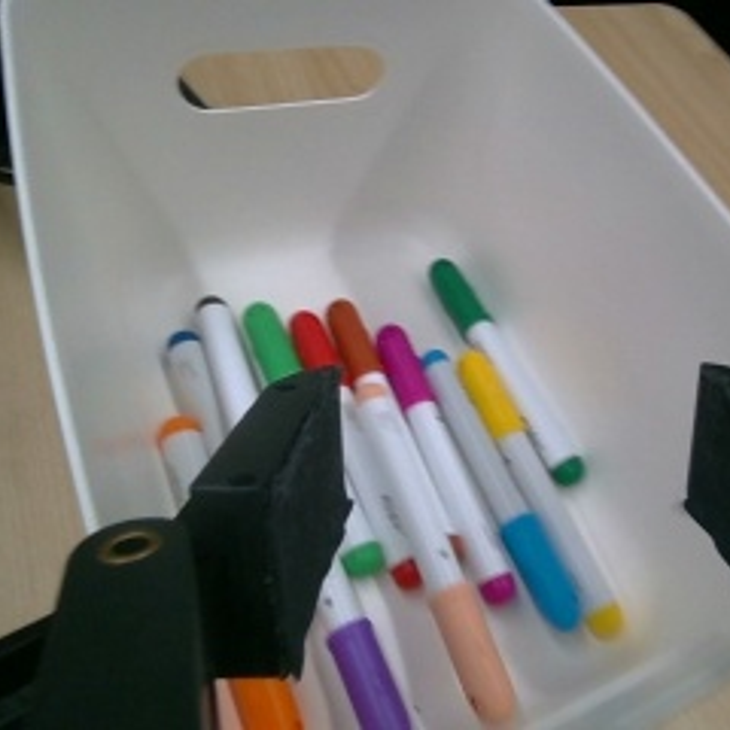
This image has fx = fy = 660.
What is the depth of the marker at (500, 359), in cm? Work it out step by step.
Actual size ≈ 12.6 cm
Opposite edges: (438, 263), (577, 478)
Size in the image = √((577 - 438)² + (478 - 263)²) = 256 px
Distance from the camera = focal length × actual size / size in the image = 660 × 12.6 / 256 = 32.5 cm
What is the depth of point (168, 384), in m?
0.28
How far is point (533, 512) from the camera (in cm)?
27.3
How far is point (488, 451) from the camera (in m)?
0.28
